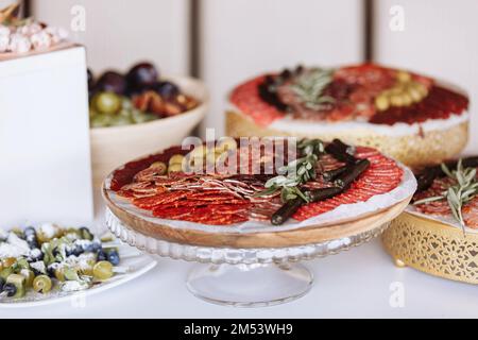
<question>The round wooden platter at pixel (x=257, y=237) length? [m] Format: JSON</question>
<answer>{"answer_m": 0.277}</answer>
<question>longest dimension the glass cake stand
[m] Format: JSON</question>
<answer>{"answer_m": 0.289}</answer>
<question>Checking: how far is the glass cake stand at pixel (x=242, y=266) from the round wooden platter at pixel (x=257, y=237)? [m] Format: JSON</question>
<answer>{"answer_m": 0.167}</answer>
